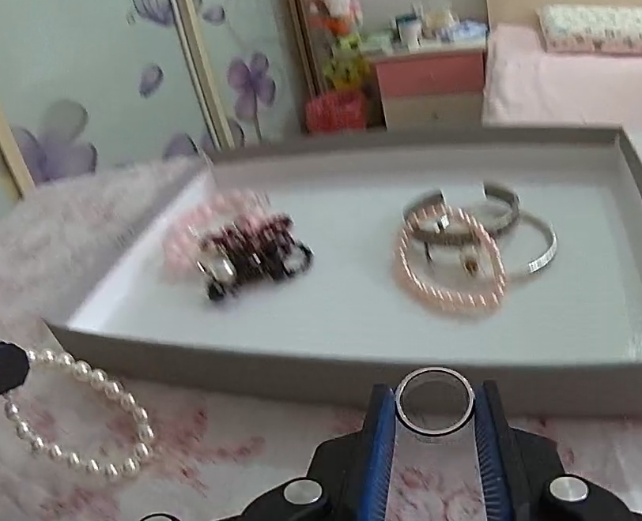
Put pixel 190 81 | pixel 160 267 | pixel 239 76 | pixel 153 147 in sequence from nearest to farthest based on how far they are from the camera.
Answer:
pixel 160 267, pixel 153 147, pixel 190 81, pixel 239 76

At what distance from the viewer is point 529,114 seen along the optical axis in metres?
1.113

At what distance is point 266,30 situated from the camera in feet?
6.281

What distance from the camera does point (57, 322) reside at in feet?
0.862

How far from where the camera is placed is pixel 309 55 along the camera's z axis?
2243 mm

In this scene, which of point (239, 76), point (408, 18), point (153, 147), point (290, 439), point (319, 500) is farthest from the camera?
point (408, 18)

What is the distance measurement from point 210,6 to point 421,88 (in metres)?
0.895

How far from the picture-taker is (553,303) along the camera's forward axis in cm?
21.0

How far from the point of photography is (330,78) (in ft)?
6.914

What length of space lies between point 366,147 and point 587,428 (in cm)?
25.5

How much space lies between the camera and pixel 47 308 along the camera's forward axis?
34.2cm

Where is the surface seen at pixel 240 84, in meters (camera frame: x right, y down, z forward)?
(-0.329, -0.664, 1.769)

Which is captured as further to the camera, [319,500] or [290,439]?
[290,439]

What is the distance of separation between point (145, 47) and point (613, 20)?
1607 millimetres

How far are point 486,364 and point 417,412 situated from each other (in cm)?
4.0

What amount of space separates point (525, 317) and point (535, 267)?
0.112 ft

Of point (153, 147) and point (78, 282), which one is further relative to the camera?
point (153, 147)

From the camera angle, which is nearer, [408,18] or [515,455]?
[515,455]

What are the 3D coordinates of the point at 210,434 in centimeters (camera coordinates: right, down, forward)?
(-5.2, 7.7, 20.7)

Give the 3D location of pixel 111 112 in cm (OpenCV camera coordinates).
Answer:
(-60.0, -40.1, 122.7)

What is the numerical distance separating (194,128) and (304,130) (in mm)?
810

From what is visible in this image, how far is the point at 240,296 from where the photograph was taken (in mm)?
281

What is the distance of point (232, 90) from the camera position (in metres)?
1.729
